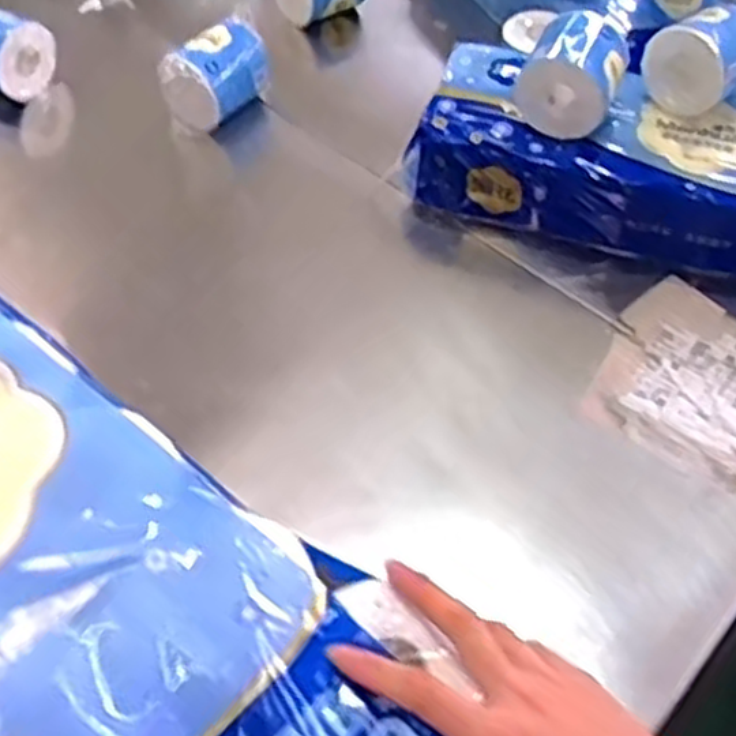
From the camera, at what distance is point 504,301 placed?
42.13 inches

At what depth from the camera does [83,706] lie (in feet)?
1.582

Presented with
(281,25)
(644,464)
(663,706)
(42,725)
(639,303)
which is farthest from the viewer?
(281,25)

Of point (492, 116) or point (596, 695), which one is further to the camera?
point (492, 116)

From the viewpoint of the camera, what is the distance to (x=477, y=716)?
18.47 inches

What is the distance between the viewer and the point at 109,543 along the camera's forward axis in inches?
20.83

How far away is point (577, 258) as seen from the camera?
1.091 meters

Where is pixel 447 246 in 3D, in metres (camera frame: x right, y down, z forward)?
(0.095, -0.145, 1.113)

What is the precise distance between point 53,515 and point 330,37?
1028 millimetres

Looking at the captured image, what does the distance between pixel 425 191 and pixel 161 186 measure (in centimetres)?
45.0

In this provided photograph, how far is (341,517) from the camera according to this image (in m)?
0.902

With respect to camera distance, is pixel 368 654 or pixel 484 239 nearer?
pixel 368 654

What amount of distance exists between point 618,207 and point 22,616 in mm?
749

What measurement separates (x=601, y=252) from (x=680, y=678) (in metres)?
0.470

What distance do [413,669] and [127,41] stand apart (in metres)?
1.225

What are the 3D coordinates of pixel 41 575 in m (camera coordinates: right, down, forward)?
(-0.167, 0.104, 0.521)

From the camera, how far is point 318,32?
1382 mm

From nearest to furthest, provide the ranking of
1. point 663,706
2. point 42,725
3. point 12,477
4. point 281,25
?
1. point 42,725
2. point 12,477
3. point 663,706
4. point 281,25

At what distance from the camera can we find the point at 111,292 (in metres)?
1.051

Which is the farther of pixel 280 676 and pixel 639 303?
pixel 639 303

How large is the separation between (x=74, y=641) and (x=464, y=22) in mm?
1221

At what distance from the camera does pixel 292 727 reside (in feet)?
1.542

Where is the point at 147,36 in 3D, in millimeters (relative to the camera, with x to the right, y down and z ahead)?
(-347, -522, 1462)
